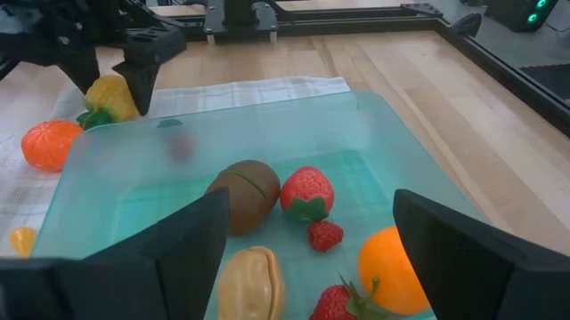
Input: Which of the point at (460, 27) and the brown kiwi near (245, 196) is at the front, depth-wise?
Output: The closer one is the brown kiwi near (245, 196).
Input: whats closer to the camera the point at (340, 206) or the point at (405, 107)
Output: Pretty sure it's the point at (340, 206).
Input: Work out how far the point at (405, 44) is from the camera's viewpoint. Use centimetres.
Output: Roughly 50.0 cm from the viewpoint.
